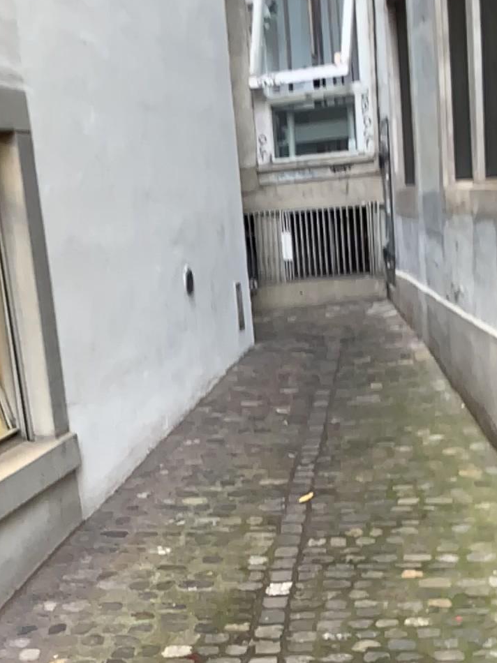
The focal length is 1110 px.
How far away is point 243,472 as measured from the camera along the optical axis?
4850 mm

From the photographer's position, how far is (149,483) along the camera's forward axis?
478cm

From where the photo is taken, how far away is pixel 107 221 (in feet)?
16.3

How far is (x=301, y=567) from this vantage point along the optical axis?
384cm

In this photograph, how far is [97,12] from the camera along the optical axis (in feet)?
16.6

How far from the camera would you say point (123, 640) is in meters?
3.39

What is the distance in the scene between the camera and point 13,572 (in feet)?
12.5

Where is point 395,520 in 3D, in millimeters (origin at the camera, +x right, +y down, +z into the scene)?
(559, 718, 4197)

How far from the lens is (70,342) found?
14.9 feet

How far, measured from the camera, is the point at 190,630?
135 inches
